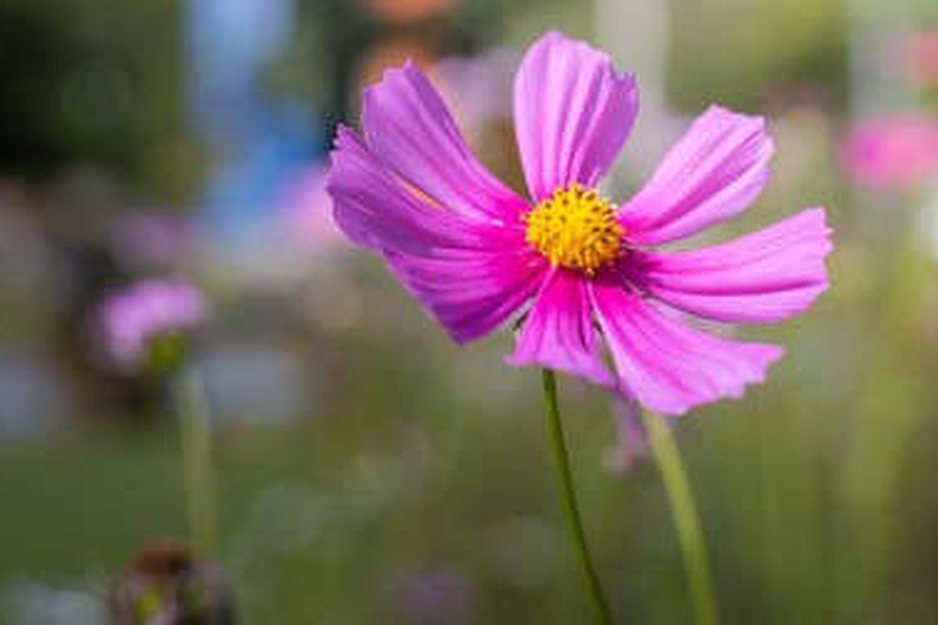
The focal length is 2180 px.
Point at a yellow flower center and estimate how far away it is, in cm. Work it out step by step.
Pixel: (575, 230)
Edge pixels: (528, 212), (620, 247)
Span in the image = √((620 − 528)² + (247 − 212)²) = 98 px
Physical span ≈ 1.5 cm
Distance from the camera = focal length × physical span / span in the image = 2180 × 1.5 / 98 = 33.4 cm
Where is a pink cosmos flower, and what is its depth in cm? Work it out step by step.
Pixel: (578, 232)
Edge pixels: (339, 143), (802, 307)
Span in the image = √((802 − 339)² + (307 − 143)²) = 491 px
Physical span ≈ 7.0 cm
Distance from the camera = focal length × physical span / span in the image = 2180 × 7.0 / 491 = 31.1 cm
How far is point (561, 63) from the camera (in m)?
0.32
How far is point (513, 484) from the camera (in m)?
1.28
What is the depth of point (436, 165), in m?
0.32
